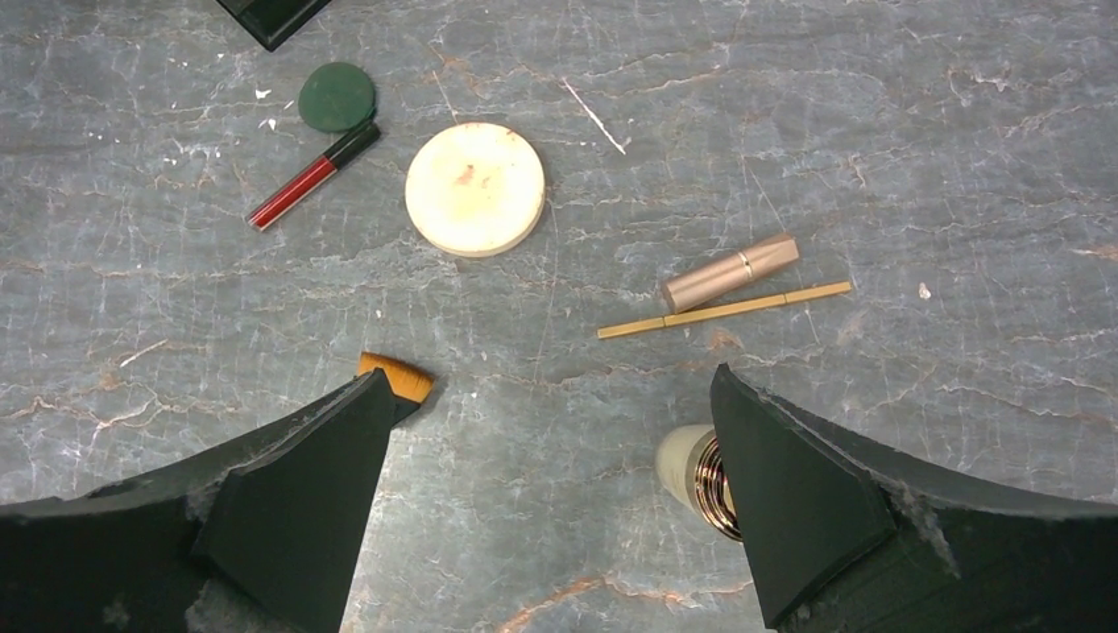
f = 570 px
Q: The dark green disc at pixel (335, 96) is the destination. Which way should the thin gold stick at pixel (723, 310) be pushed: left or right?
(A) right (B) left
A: (B) left
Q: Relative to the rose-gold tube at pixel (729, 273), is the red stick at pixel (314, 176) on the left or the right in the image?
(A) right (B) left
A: (B) left
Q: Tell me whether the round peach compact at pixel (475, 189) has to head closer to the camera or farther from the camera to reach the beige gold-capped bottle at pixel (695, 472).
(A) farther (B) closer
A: (B) closer
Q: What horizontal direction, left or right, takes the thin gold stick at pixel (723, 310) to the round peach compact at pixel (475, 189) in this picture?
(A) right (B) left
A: (B) left
